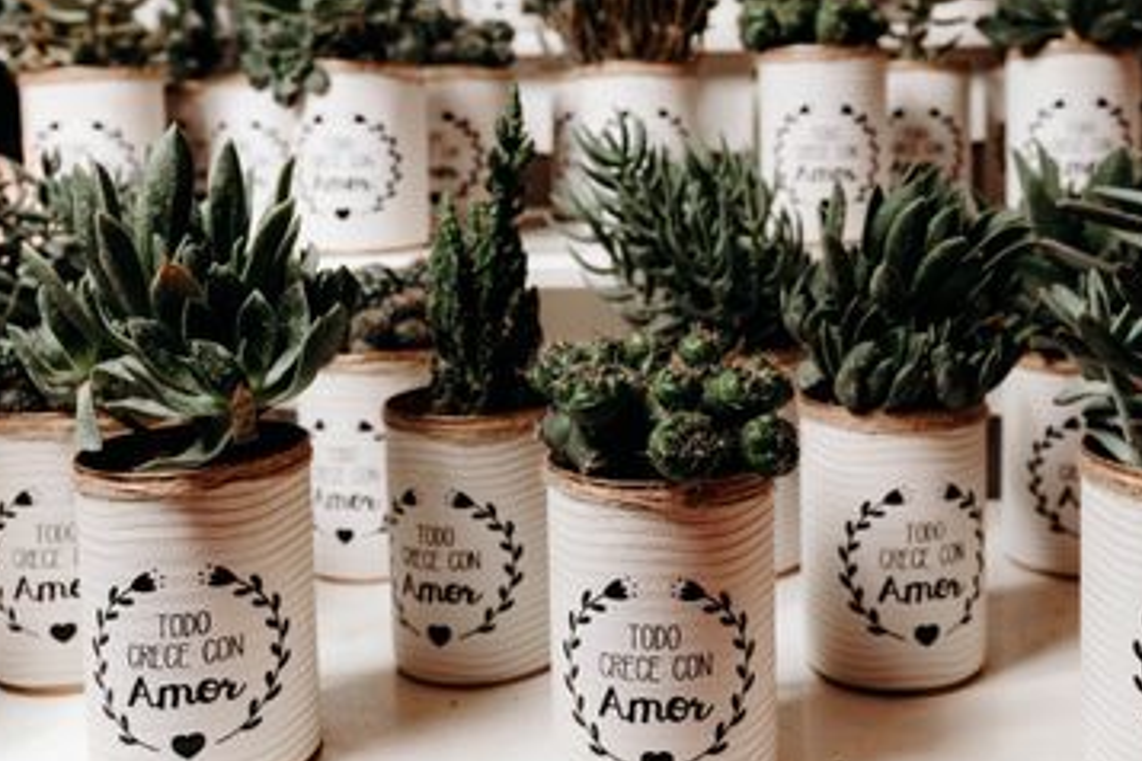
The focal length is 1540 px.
**Question:** Q: distance between the tall green succulent at x=484, y=289 and the dark green foliage at x=177, y=308?
[A] 225 millimetres
[B] 674 millimetres
[C] 389 millimetres
[D] 130 millimetres
**Answer:** D

**Question:** the depth at the tall green succulent at x=484, y=289?
[A] 162 millimetres
[B] 315 millimetres
[C] 83 millimetres
[D] 613 millimetres
**Answer:** D

**Question:** Depth reading at the dark green foliage at x=177, y=308?
[A] 367 millimetres
[B] 518 millimetres
**Answer:** B

**Question:** How much distance lies between the surface at x=670, y=180 and the surface at x=714, y=471, point to point?
[A] 107 millimetres
[B] 202 millimetres
**Answer:** B

**Question:** I'm checking: the surface at x=1054, y=119 further than 1300 millimetres from the camera?
[A] No
[B] Yes
**Answer:** A

